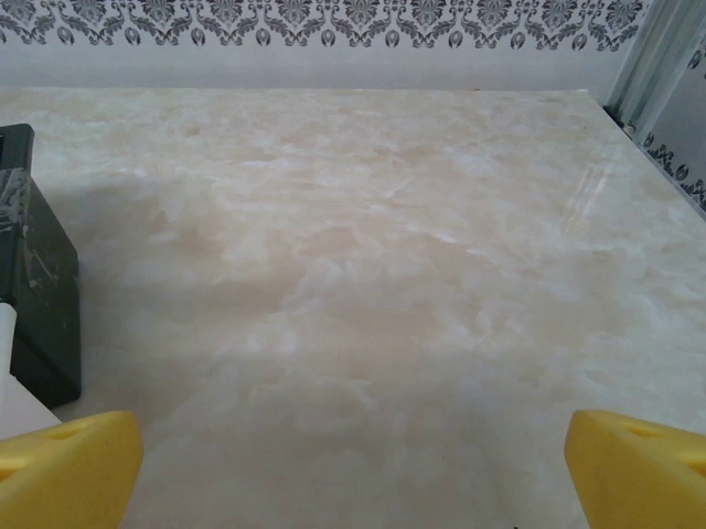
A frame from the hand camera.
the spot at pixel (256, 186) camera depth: 12.1 inches
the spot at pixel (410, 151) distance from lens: 13.6 inches
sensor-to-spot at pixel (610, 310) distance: 9.3 inches
